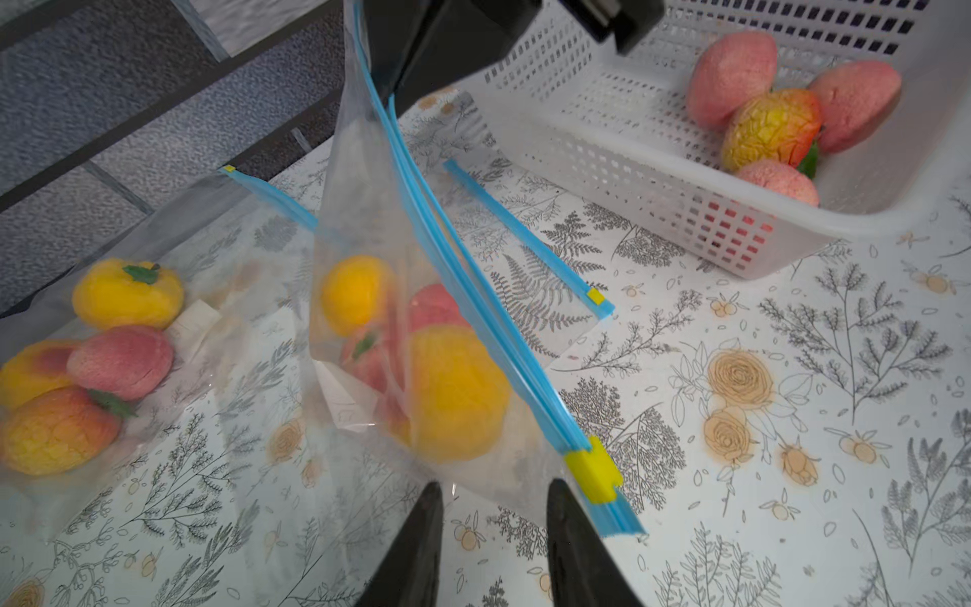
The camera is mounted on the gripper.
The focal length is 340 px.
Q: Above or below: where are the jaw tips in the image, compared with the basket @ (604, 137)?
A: below
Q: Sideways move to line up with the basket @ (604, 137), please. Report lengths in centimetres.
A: 7.7 centimetres right
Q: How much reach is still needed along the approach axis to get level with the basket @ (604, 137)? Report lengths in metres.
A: 0.191 metres
